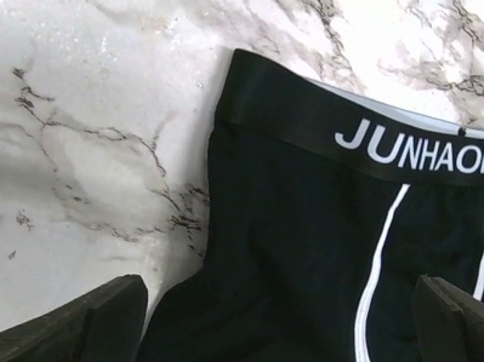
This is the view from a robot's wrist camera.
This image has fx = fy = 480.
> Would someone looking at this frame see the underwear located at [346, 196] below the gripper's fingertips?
no
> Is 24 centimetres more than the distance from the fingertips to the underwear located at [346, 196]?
yes
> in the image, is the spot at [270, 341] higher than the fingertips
no
